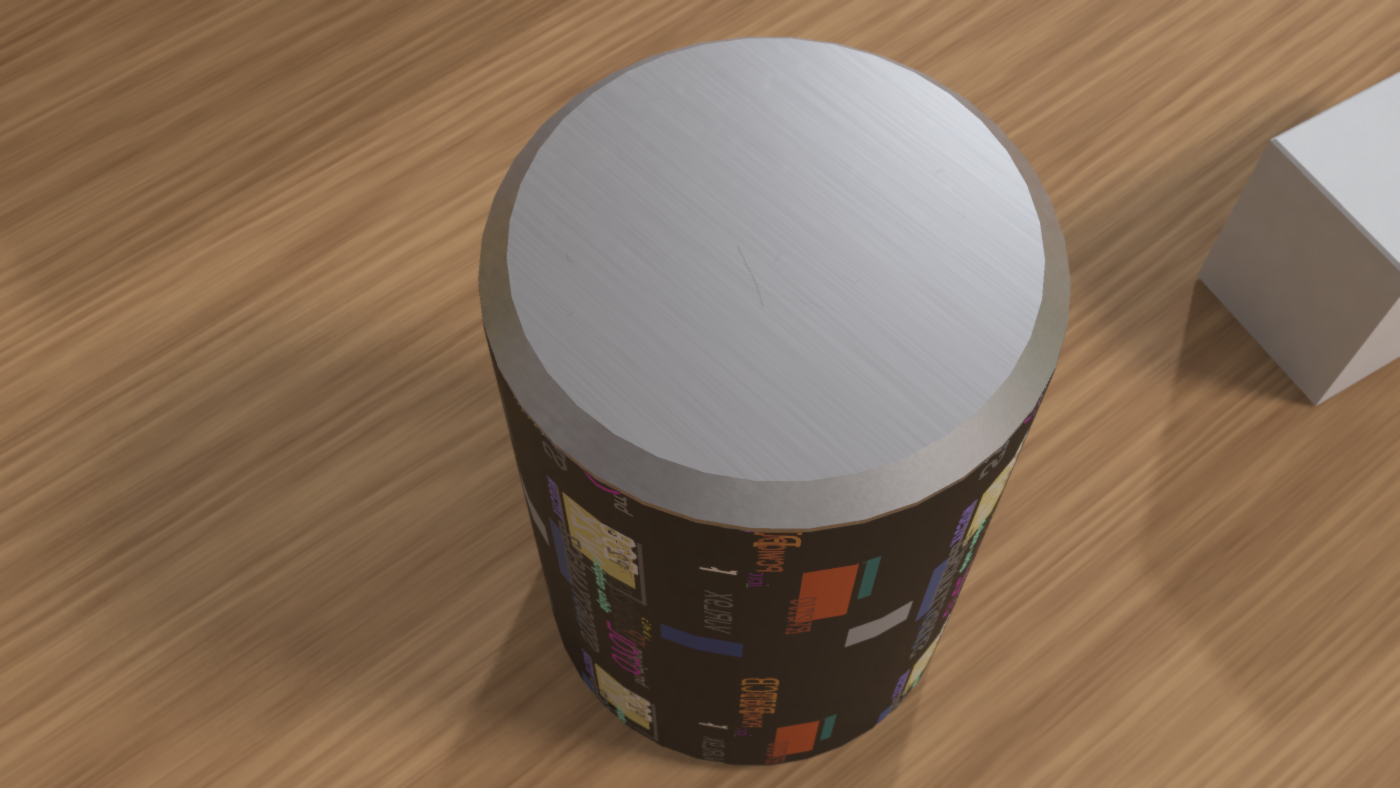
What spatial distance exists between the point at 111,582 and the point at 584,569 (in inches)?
4.76

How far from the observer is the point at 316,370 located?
297 millimetres

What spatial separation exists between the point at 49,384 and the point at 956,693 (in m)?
0.19

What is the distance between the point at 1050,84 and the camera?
1.097ft

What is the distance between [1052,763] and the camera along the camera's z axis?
0.26 meters

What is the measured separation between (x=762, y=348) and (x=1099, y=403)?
0.14m

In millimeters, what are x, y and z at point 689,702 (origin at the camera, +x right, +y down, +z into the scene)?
(-2, 48, 226)

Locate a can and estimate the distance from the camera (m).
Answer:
(766,379), 0.169 m

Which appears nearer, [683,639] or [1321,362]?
[683,639]

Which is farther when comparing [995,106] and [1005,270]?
[995,106]

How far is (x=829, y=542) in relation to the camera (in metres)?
0.17

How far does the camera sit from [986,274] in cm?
17.7

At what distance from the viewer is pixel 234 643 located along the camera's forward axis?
269 millimetres

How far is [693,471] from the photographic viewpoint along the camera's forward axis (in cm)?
16.4

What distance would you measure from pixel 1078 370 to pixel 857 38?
0.10 m

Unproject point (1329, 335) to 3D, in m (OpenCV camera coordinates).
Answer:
(0.121, -0.011, 0.279)

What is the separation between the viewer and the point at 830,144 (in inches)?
7.34

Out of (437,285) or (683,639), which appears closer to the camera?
(683,639)
